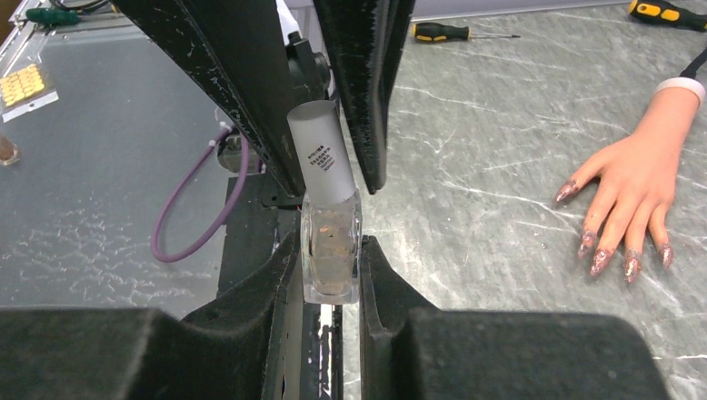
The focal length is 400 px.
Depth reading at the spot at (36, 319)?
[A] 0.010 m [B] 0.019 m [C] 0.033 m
[C] 0.033 m
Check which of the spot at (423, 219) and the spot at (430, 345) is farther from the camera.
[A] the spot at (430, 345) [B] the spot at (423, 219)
[B] the spot at (423, 219)
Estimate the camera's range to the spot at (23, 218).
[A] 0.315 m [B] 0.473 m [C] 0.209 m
[B] 0.473 m
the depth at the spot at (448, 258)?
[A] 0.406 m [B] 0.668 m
[A] 0.406 m
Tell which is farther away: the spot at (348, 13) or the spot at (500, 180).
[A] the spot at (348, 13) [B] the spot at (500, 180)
[B] the spot at (500, 180)
